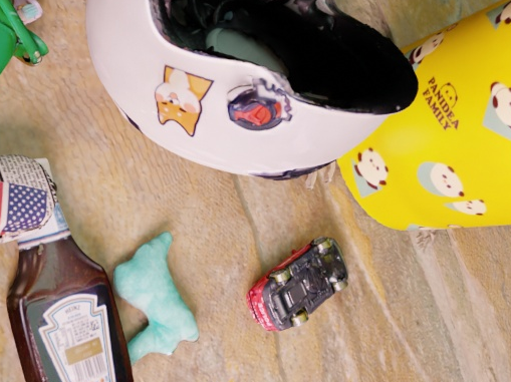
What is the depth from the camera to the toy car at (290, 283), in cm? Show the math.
Edges: (254, 318), (341, 254)
Real size across the view ≈ 9.7 cm
Size in the image = √((341 - 254)² + (318 - 254)²) = 108 px
Focal length ≈ 920 px
Distance = focal length · real size / size in the image = 920 · 9.7 / 108 = 82.6 cm
